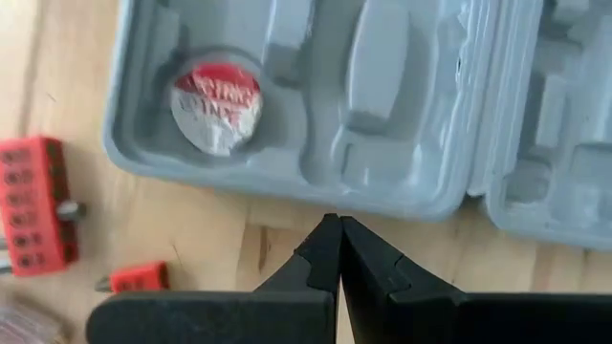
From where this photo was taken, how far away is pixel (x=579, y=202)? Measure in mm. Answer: ~133 mm
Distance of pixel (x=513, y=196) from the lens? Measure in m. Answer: ~0.12 m
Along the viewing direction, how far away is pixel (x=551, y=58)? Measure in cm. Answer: ~13 cm
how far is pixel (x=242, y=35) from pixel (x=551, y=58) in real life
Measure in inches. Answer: ~5 in
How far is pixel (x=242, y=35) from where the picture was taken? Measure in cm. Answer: ~12 cm
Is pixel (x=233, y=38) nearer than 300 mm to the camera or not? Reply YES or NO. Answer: YES
